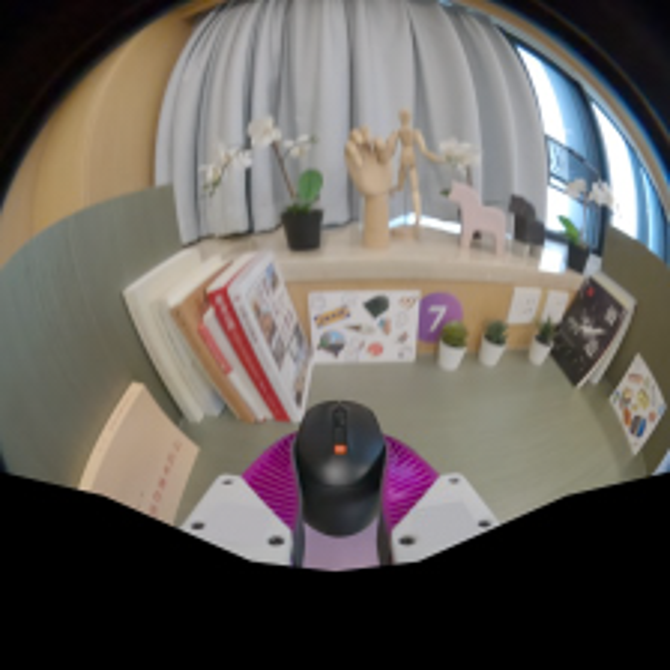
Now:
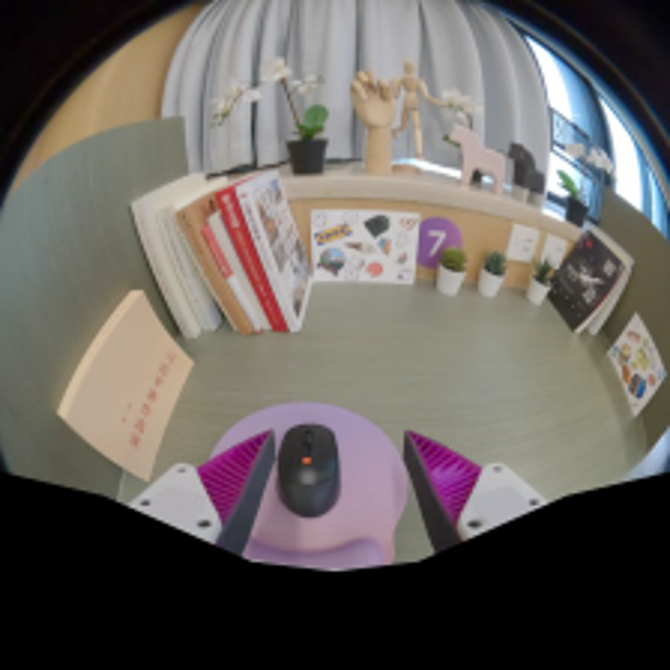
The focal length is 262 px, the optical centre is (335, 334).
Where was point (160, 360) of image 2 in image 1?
[167, 450]
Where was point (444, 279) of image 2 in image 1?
[445, 356]
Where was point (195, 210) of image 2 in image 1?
[190, 306]
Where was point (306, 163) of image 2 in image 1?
[302, 239]
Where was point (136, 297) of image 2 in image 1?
[138, 391]
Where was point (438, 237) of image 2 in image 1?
[438, 312]
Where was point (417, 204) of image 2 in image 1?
[416, 281]
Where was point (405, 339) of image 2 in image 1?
[406, 426]
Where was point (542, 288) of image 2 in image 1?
[545, 348]
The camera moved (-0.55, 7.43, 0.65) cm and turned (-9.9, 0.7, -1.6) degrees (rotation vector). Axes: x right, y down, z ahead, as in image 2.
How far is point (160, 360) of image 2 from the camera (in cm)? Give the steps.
In image 1: (167, 450)
Lens distortion: too large to triangulate
Depth ≈ 31.2 cm
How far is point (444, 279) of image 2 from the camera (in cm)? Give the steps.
In image 1: (445, 356)
Lens distortion: too large to triangulate
Depth ≈ 49.0 cm
